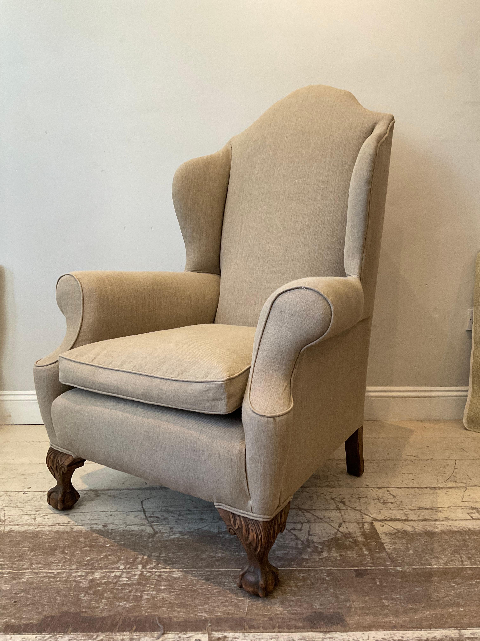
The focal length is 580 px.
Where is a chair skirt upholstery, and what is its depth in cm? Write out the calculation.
Pixel: (157, 443)
Endpoints: (52, 412), (244, 470)
Apparent size = sqrt((244 - 52)^2 + (470 - 412)^2) = 201 px
Actual size ≈ 46.5 cm
Distance from the camera = focal length * actual size / apparent size = 580 * 46.5 / 201 = 134.2 cm
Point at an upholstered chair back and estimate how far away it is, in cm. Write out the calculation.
Pixel: (290, 197)
Endpoints: (234, 324), (336, 89)
Apparent size = sqrt((336 - 234)^2 + (324 - 89)^2) = 256 px
Actual size ≈ 82.1 cm
Distance from the camera = focal length * actual size / apparent size = 580 * 82.1 / 256 = 186.0 cm
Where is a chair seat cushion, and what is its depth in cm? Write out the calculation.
Pixel: (168, 368)
Endpoints: (61, 370), (249, 366)
Apparent size = sqrt((249 - 61)^2 + (370 - 366)^2) = 188 px
Actual size ≈ 44.4 cm
Distance from the camera = focal length * actual size / apparent size = 580 * 44.4 / 188 = 137.0 cm
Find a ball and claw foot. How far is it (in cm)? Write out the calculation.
Pixel: (256, 549)
Endpoints: (253, 518), (261, 596)
Apparent size = sqrt((261 - 253)^2 + (596 - 518)^2) = 78 px
Actual size ≈ 17.1 cm
Distance from the camera = focal length * actual size / apparent size = 580 * 17.1 / 78 = 127.2 cm
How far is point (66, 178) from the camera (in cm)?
227.0
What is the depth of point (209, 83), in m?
2.202
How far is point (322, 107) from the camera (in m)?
1.841
